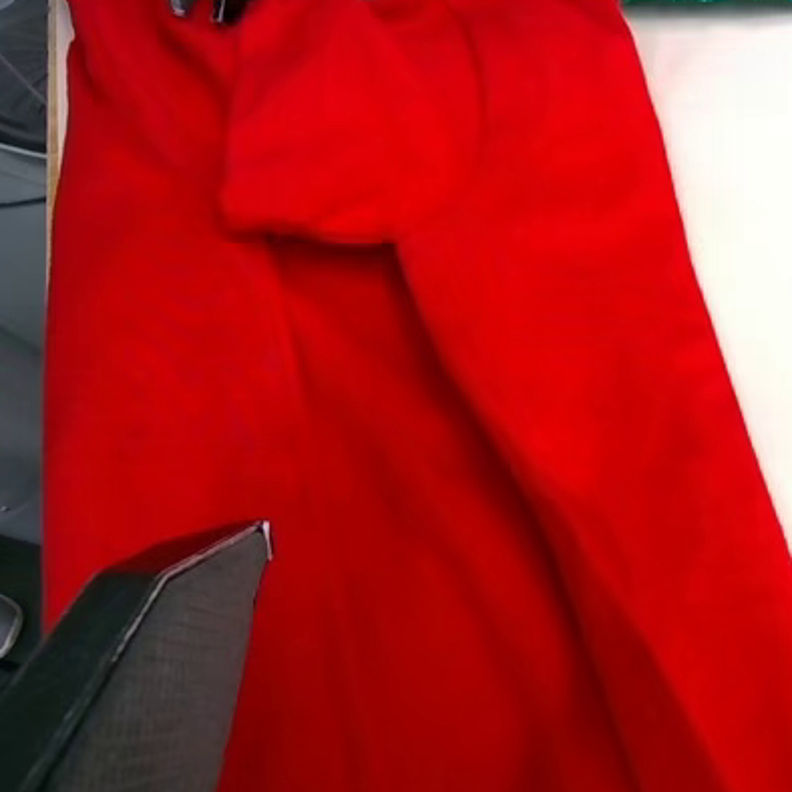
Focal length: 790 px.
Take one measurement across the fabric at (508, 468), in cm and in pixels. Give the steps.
True size ≈ 16.1 cm
Endpoints: (49, 468), (756, 468)
Apparent size = 756 - 49 = 707 px
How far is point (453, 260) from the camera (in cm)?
21.8
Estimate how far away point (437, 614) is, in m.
0.172
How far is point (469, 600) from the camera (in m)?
0.174
